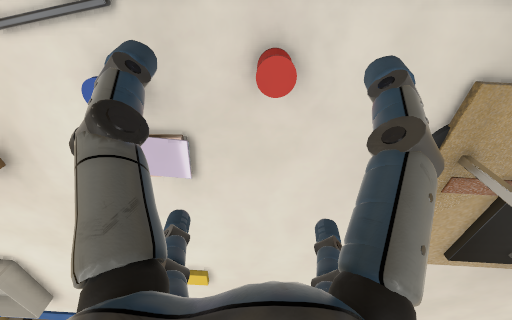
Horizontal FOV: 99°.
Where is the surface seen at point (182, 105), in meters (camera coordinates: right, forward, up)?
(-0.124, 0.369, 0.092)

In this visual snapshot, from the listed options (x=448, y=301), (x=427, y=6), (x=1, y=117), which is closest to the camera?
(x=427, y=6)

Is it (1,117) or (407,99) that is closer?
(407,99)

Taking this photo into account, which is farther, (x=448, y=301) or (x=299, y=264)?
(x=448, y=301)

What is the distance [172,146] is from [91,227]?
1.239 ft

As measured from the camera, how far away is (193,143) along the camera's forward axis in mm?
412

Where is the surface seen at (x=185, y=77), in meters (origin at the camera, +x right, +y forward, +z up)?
(-0.110, 0.342, 0.129)

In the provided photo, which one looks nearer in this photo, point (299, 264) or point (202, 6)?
point (202, 6)

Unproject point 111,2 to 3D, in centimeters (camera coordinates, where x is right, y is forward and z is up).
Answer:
(-19.0, 28.9, 20.8)

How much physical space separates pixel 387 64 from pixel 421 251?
6.9 centimetres

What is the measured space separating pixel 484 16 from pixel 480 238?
0.46 meters

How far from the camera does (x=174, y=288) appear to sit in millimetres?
95

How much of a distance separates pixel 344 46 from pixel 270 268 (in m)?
0.60

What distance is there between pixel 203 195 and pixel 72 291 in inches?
29.30

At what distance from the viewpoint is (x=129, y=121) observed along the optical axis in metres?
0.06

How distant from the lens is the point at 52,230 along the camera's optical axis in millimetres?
585

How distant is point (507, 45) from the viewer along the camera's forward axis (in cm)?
30.2

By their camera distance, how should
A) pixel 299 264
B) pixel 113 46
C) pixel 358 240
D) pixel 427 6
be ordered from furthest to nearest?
pixel 299 264 > pixel 113 46 > pixel 427 6 > pixel 358 240

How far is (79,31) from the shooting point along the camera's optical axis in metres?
0.31

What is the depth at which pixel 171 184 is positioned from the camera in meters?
0.47

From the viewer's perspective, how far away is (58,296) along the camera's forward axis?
0.82 meters

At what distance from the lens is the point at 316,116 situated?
14.65 inches

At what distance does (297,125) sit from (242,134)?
0.10 meters
